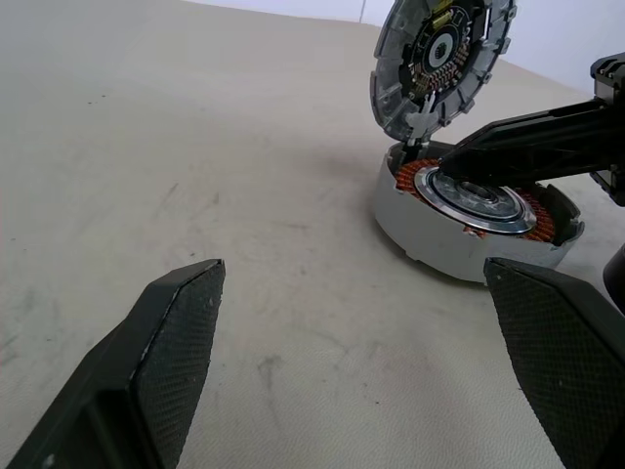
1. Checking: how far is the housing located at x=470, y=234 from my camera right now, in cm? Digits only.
14.7
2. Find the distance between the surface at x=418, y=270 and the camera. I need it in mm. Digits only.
167
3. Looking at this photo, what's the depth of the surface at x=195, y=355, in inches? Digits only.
3.2
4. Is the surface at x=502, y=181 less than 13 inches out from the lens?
yes
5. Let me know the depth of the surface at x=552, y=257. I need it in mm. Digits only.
152
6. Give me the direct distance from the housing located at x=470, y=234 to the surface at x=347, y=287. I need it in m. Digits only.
0.051
